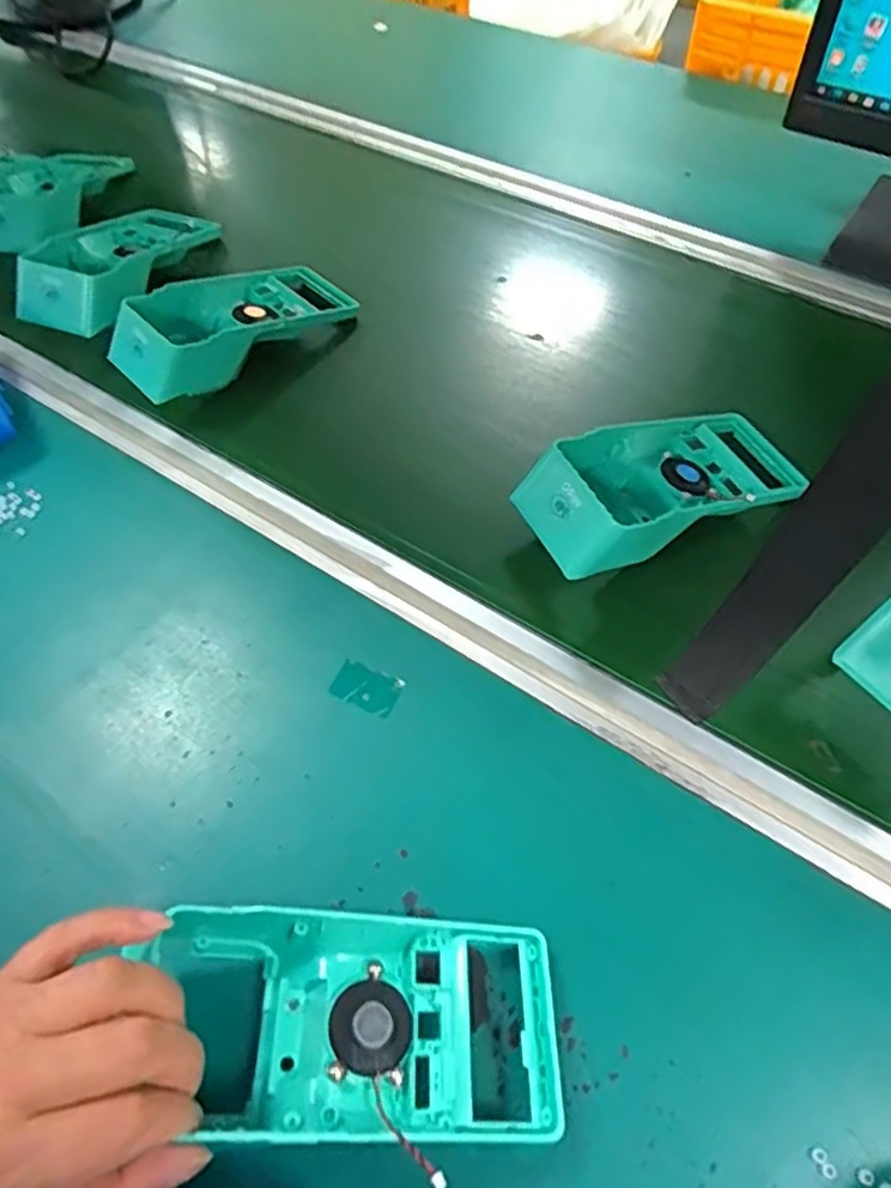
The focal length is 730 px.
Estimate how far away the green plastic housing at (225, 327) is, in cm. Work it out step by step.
Edges: (108, 361), (359, 303)
True span ≈ 20.8 cm
Span in pixels = √((359 − 108)² + (361 − 303)²) = 258 px
Depth = focal length × true span / span in pixels = 730 × 20.8 / 258 = 58.9 cm
